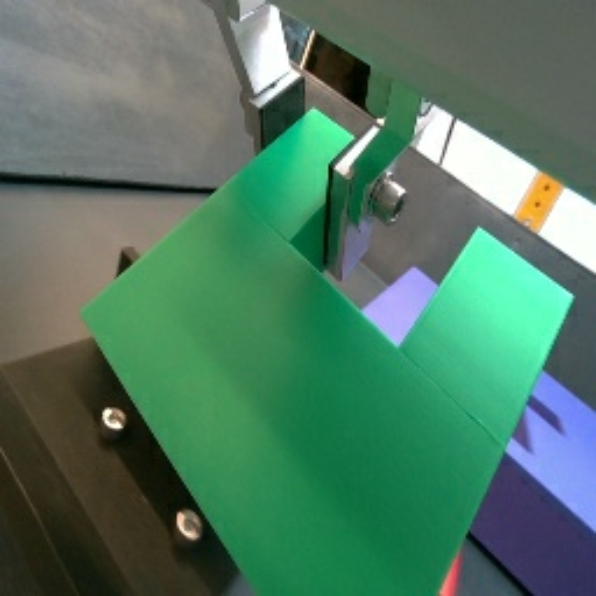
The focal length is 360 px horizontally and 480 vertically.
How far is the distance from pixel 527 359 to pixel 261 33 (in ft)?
0.364

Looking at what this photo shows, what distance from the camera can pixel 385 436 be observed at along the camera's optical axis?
0.286ft

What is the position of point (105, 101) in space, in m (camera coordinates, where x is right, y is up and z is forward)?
(-0.177, 0.141, 0.343)

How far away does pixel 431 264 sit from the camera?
0.523 m

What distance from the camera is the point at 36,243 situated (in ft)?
0.780

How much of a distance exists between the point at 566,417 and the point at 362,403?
1.107 feet

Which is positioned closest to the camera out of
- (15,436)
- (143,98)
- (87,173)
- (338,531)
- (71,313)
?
(338,531)

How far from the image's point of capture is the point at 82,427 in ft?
0.520

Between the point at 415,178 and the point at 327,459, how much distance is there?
512 mm

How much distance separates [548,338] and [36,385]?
7.74 inches

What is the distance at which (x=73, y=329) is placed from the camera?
0.203 m

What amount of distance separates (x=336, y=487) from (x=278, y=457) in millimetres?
14

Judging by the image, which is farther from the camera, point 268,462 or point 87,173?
point 87,173

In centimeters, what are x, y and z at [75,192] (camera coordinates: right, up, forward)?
(-18.3, 6.7, 30.5)

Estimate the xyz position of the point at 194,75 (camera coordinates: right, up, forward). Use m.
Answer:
(-0.123, 0.212, 0.459)

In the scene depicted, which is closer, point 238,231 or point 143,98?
point 238,231

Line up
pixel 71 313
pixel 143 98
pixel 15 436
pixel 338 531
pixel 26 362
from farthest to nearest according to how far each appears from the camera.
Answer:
pixel 143 98 → pixel 71 313 → pixel 26 362 → pixel 15 436 → pixel 338 531

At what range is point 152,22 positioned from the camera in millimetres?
411

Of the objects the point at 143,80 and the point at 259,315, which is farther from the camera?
the point at 143,80

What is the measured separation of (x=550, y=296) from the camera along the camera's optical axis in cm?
10.4

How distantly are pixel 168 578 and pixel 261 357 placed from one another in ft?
0.281

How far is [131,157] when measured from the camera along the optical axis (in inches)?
14.13

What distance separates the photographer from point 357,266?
53.7 cm
